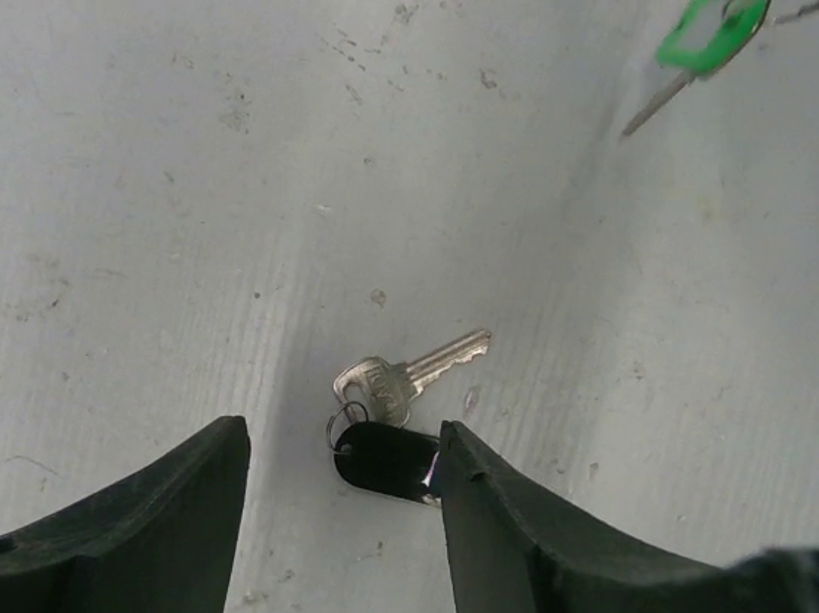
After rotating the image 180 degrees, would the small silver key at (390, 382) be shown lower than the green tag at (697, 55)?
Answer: No
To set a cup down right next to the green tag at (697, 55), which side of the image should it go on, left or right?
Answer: Right
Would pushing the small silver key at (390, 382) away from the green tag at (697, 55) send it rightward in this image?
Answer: No
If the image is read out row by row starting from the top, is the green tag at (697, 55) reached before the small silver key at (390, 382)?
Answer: Yes
